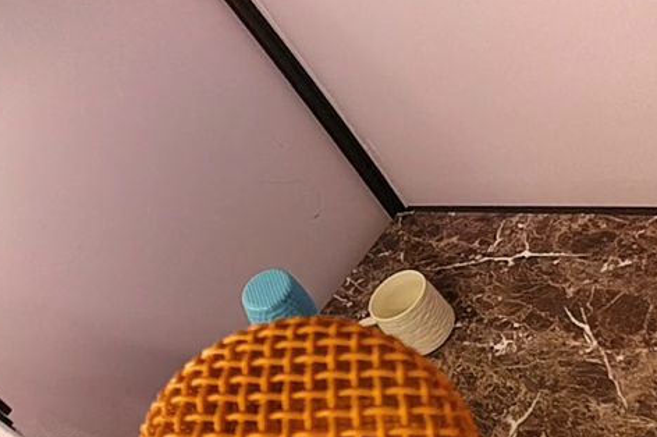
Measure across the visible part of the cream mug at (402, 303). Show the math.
Real size: about 12.3 cm
Edges: (374, 290), (452, 328)
Size in pixels = sqrt((452 - 374)^2 + (328 - 290)^2) = 87 px
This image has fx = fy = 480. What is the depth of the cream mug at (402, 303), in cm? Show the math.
Distance from the camera = focal length * real size / size in pixels = 480 * 12.3 / 87 = 67.9 cm
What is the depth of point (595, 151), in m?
0.59
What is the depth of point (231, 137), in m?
0.85
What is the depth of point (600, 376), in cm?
44.0
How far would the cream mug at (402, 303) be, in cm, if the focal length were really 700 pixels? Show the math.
Distance from the camera = focal length * real size / size in pixels = 700 * 12.3 / 87 = 99.0 cm
